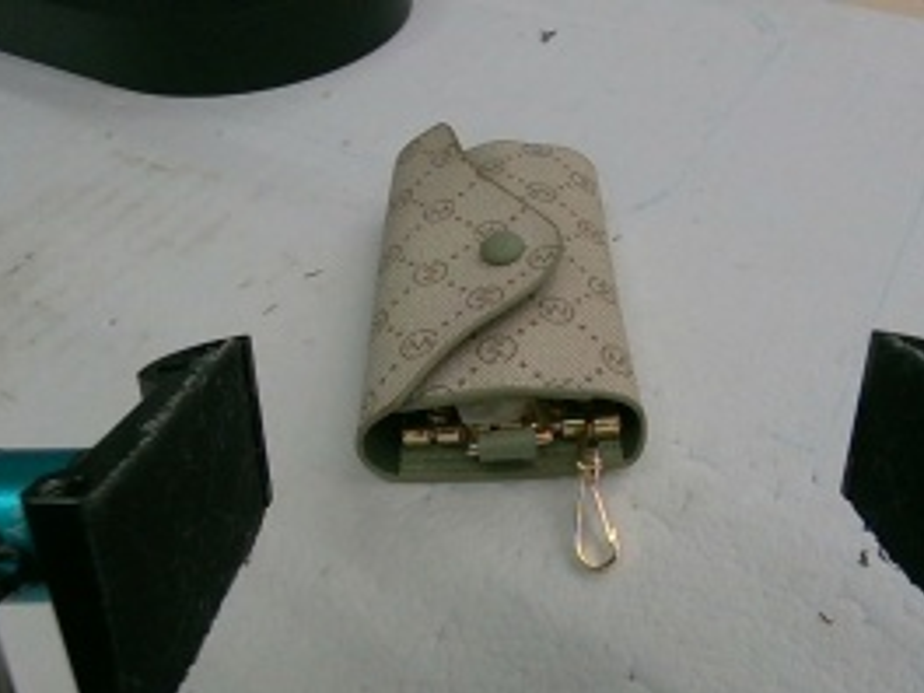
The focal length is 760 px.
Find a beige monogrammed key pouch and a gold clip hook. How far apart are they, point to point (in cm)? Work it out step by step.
Beige monogrammed key pouch: pixel (498, 390), depth ≈ 15.6 cm
Gold clip hook: pixel (586, 463), depth ≈ 16.7 cm
Difference in the image plane ≈ 2.5 cm
Depth difference = 16.7 - 15.6 = 1.1 cm
Total distance = √(difference in the image plane² + depth difference²) = √(2.5² + 1.1²) = 2.7 cm
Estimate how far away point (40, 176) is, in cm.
26.4
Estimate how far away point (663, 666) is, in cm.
14.2
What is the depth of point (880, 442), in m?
0.102
